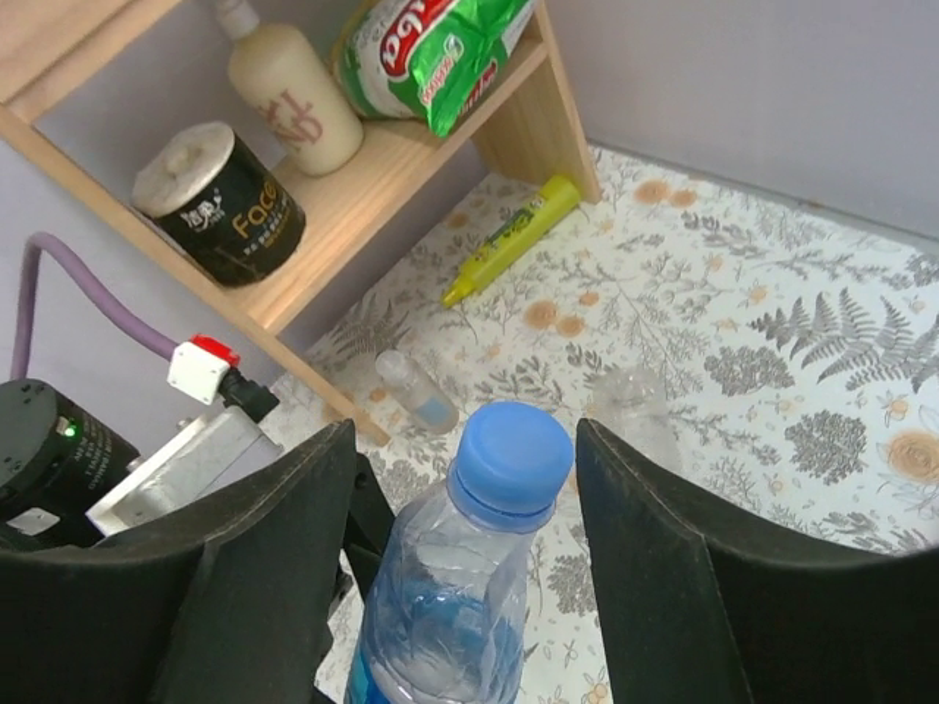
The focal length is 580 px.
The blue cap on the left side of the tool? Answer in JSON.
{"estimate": false}
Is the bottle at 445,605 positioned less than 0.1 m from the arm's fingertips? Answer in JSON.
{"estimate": true}
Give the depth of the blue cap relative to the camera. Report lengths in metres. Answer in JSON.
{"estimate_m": 0.152}
